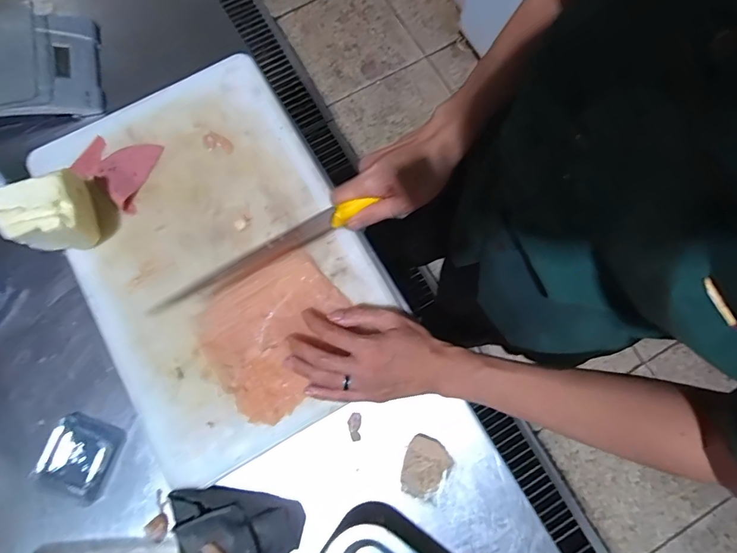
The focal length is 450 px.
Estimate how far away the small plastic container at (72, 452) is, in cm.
46.2
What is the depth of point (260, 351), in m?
0.484
